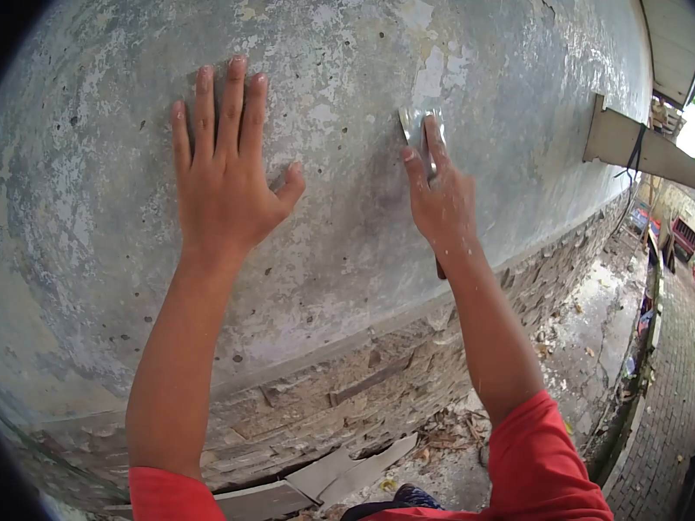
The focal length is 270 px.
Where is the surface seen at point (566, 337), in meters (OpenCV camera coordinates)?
(1.860, 0.673, 1.645)

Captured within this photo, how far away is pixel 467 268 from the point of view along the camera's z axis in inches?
9.78

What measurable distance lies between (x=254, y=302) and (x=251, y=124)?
197 mm

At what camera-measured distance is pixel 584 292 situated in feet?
6.642

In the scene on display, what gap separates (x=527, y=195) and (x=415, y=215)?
0.395m

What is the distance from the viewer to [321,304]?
35.8cm

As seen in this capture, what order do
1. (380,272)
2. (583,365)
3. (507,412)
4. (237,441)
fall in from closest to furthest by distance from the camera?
1. (507,412)
2. (380,272)
3. (237,441)
4. (583,365)

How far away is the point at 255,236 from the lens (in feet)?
0.703

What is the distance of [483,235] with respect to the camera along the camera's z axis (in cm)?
46.8

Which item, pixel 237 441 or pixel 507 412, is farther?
pixel 237 441

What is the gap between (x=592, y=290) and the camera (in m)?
2.049

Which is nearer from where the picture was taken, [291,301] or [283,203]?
[283,203]

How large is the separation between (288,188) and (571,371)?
2304 mm

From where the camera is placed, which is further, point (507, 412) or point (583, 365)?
point (583, 365)

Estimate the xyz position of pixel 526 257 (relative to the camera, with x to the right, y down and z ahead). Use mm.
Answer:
(486, -10, 613)

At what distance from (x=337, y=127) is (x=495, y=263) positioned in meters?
0.513

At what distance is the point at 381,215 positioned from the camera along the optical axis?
32.0cm

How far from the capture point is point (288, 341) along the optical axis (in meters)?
0.366

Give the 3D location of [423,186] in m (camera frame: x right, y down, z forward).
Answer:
(0.076, -0.075, 0.255)

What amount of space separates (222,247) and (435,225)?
0.648 feet

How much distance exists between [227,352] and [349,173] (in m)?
0.274

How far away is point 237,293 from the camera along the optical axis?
280 mm

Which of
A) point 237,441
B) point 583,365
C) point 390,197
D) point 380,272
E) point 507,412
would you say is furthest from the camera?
point 583,365
